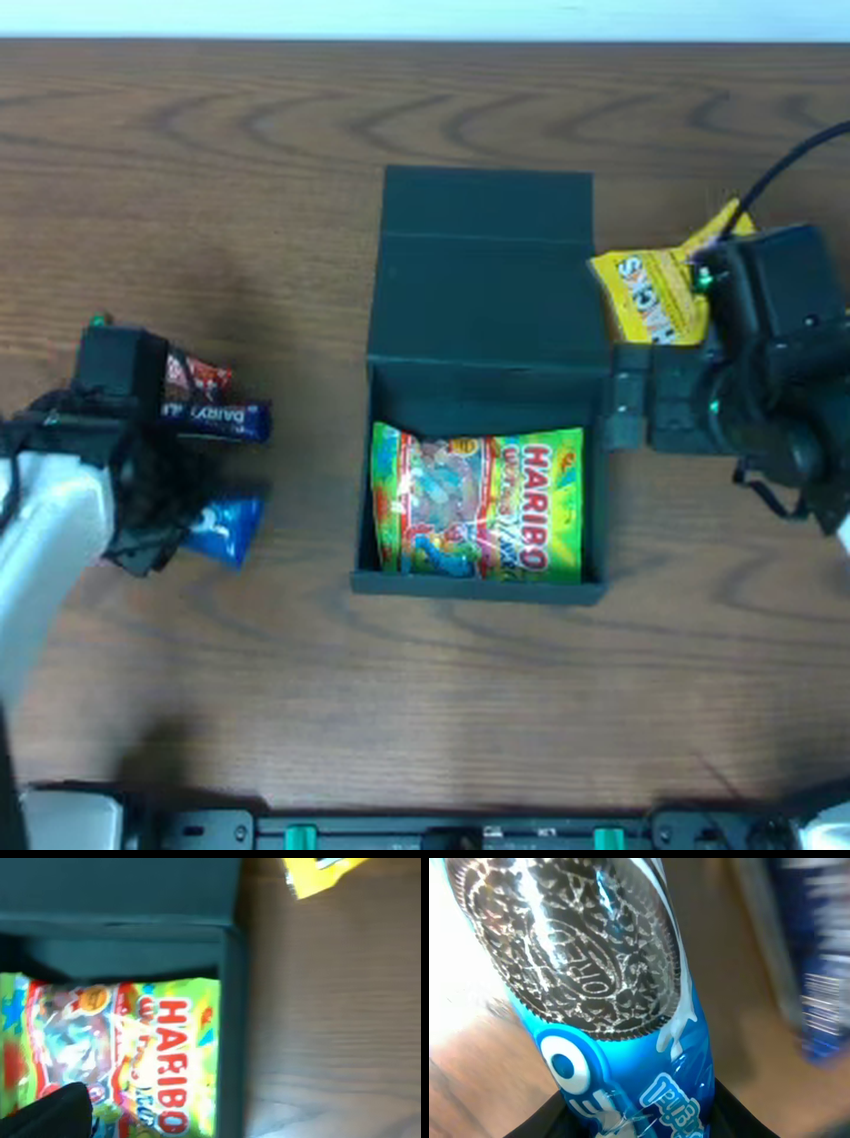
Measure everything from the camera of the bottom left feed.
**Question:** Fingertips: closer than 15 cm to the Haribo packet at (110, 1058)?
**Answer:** no

